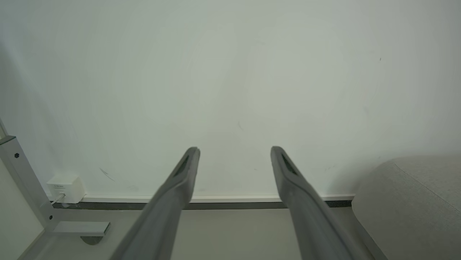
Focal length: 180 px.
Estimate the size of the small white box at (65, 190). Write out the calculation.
Actual span ≈ 10.8 cm
Endpoints: (65, 173), (66, 203)
Span in pixels = √((66 - 65)² + (203 - 173)²) = 30 px
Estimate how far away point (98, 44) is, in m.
0.446
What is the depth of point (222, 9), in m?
0.430
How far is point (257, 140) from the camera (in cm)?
59.8
